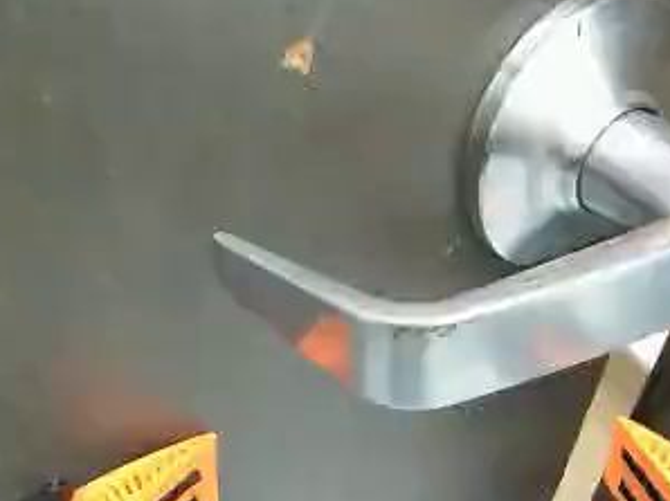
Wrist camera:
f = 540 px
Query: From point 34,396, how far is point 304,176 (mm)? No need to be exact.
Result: 106 millimetres
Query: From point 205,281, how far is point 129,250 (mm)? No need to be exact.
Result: 24 millimetres
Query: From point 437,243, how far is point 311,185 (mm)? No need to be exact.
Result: 51 millimetres
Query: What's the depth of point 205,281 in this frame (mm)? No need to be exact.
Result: 173 millimetres
